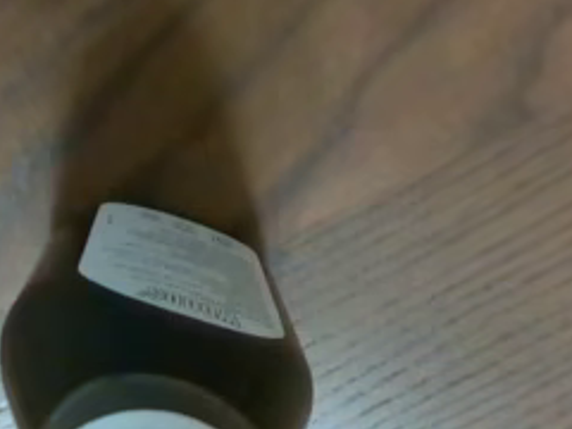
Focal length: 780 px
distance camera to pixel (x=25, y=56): 16.3 cm
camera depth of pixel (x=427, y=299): 19.0 cm
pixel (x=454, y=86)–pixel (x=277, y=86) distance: 3.8 cm
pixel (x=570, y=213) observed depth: 18.9 cm
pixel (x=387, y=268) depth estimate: 18.6 cm
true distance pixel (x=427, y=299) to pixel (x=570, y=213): 3.6 cm
